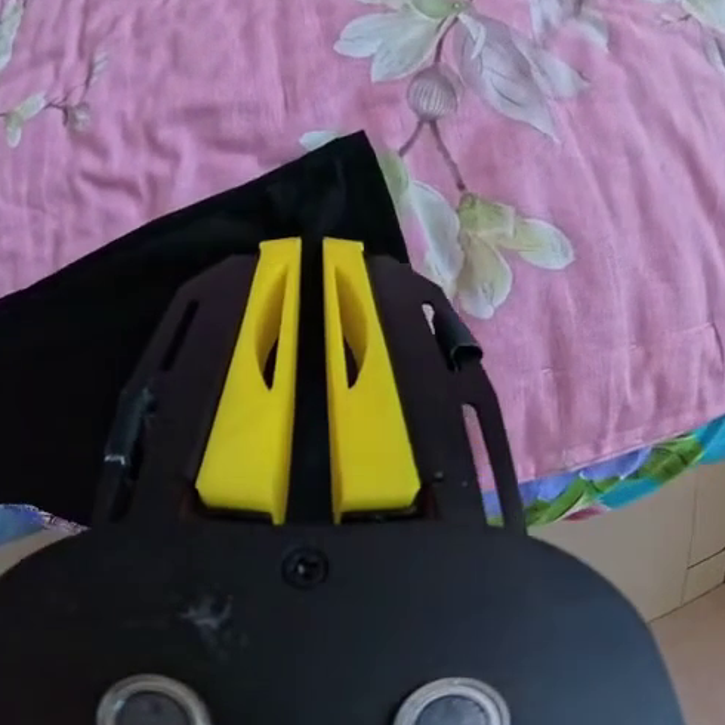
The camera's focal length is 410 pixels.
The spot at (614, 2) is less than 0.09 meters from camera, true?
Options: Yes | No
No
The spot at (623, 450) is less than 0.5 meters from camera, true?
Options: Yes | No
Yes
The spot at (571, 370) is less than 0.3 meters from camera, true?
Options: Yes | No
Yes
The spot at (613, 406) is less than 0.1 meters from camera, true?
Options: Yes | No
No
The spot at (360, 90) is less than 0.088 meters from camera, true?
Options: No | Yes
No
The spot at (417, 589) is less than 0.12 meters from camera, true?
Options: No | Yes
Yes
